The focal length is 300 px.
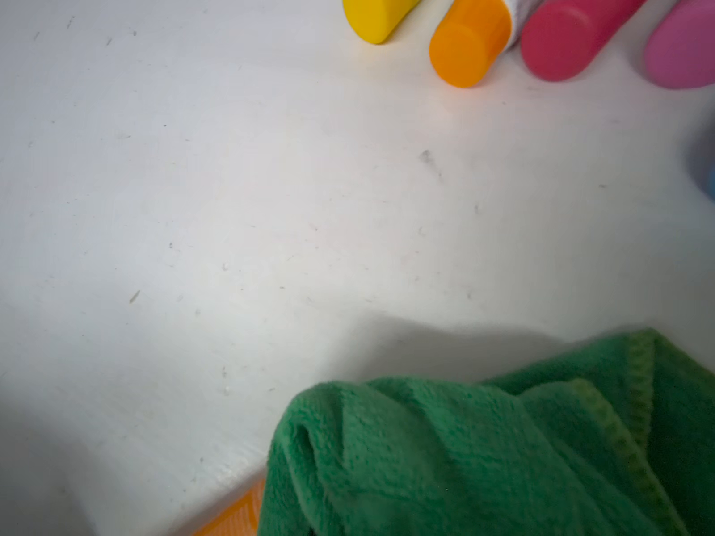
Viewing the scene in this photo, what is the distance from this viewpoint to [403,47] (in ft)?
0.477

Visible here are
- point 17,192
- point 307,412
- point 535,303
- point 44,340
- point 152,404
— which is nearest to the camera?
point 307,412

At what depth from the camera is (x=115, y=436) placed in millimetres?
132

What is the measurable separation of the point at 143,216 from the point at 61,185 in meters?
0.077

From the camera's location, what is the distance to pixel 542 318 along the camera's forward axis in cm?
10.8

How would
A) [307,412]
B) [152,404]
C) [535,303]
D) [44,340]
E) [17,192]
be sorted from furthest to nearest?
[17,192]
[44,340]
[152,404]
[535,303]
[307,412]

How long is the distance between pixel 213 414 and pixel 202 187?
10.4 centimetres

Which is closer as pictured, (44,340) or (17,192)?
(44,340)

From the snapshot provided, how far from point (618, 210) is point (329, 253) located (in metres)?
0.108

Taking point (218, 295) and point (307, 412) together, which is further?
point (218, 295)

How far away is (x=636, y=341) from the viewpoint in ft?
0.310

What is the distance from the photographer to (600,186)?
0.114m

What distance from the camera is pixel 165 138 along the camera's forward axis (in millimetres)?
168

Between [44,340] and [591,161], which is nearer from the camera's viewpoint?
[591,161]

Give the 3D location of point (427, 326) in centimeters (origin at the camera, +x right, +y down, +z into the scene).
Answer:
(2.6, 2.1, 11.5)

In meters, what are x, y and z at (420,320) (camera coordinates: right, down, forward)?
(0.024, 0.018, 0.116)

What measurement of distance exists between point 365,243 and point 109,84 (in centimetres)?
20.9

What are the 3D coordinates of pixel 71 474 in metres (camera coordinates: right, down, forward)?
(-0.132, 0.089, 0.132)

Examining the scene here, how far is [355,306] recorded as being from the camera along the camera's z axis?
12.2 cm

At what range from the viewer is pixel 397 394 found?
84 millimetres

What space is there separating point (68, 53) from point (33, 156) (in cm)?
7.8

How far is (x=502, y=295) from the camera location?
112 millimetres

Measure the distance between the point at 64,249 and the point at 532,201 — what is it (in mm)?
244
